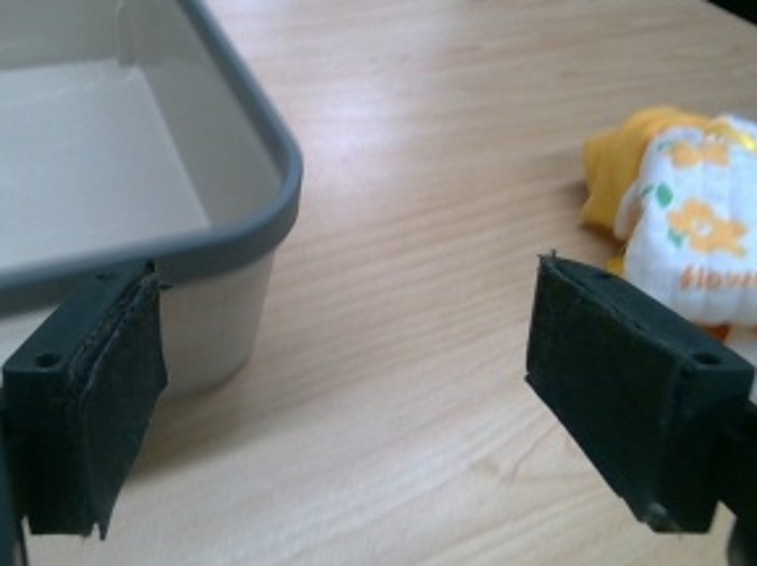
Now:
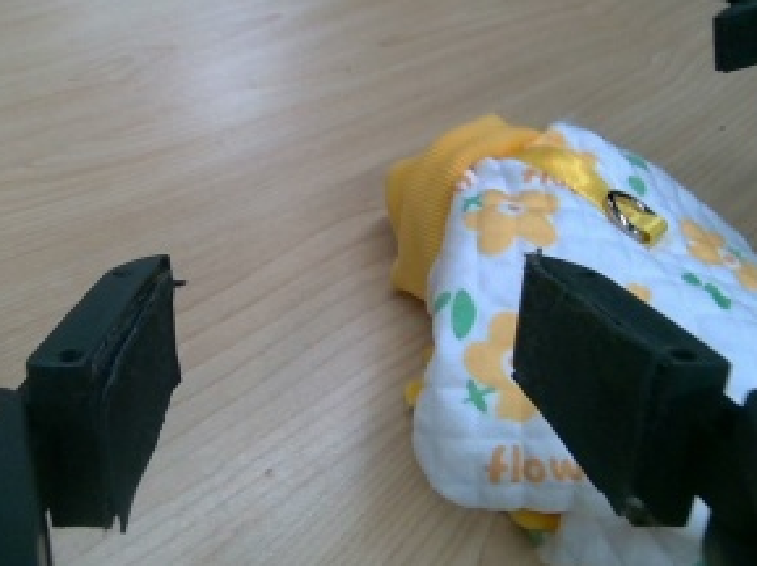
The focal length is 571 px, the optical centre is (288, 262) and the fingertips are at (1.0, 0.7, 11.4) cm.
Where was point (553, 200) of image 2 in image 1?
[727, 147]
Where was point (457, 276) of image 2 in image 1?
[658, 178]
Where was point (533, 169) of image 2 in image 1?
[709, 132]
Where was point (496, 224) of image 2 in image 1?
[686, 153]
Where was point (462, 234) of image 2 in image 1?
[658, 158]
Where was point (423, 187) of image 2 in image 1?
[619, 145]
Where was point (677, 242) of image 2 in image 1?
out of view
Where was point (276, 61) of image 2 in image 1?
[480, 75]
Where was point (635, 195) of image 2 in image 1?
out of view
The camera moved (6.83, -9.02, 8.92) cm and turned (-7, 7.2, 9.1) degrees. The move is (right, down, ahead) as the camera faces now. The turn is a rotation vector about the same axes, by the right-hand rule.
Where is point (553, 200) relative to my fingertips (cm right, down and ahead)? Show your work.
In image 1: (727, 147)
Lens distortion: small
Corrected for the turn = (727, 147) rotated by (7, -7.2, -9.1) degrees = (609, 25)
Shift in y = 25 - 200 = -175 px
Pixels from centre = 25 - 262 = -237 px
Depth = (focal length * move down - pixels from centre * move ahead) / shift = (571 * (-9.02) - (-237) * 8.92) / (-175) = (-5150.42 - (-2114.04)) / (-175) = -3036.38 / (-175) = 17.4 cm
Right of the camera = (x - centre x) * depth / focal length = (553 - 288) * 17.4 / 571 = 8.1 cm
Down from the camera = (y - centre y) * depth / focal length = (200 - 262) * 17.4 / 571 = -1.9 cm
From the fingertips = (right, down, depth) - fingertips = (8.1, -1.9, 17.4) - (1.0, 0.7, 11.4) = (7.1, -2.6, 6.0) cm
Between the fingers? no
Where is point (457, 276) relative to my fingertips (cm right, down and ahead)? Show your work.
In image 1: (658, 178)
Lens distortion: small
Corrected for the turn = (658, 178) rotated by (7, -7.2, -9.1) degrees = (551, 63)
Shift in y = 63 - 276 = -213 px
Pixels from centre = 63 - 262 = -199 px
Depth = (focal length * move down - pixels from centre * move ahead) / shift = (571 * (-9.02) - (-199) * 8.92) / (-213) = (-5150.42 - (-1775.08)) / (-213) = -3375.34 / (-213) = 15.8 cm
Right of the camera = (x - centre x) * depth / focal length = (457 - 288) * 15.8 / 571 = 4.7 cm
Down from the camera = (y - centre y) * depth / focal length = (276 - 262) * 15.8 / 571 = 0.4 cm
From the fingertips = (right, down, depth) - fingertips = (4.7, 0.4, 15.8) - (1.0, 0.7, 11.4) = (3.7, -0.3, 4.4) cm
Between the fingers? no
